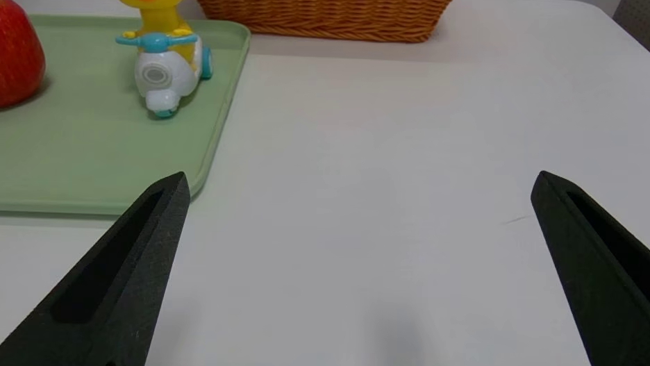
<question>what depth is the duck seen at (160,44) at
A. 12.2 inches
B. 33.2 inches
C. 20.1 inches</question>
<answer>A</answer>
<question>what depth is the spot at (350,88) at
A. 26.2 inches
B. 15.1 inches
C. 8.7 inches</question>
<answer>B</answer>
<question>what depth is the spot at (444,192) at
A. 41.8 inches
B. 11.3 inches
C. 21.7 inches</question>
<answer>B</answer>
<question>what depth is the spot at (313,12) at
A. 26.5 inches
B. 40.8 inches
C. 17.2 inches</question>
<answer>C</answer>
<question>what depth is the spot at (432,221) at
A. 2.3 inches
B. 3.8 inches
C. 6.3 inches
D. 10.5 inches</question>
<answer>D</answer>
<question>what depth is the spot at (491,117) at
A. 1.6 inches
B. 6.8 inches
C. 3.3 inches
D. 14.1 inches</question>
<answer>D</answer>
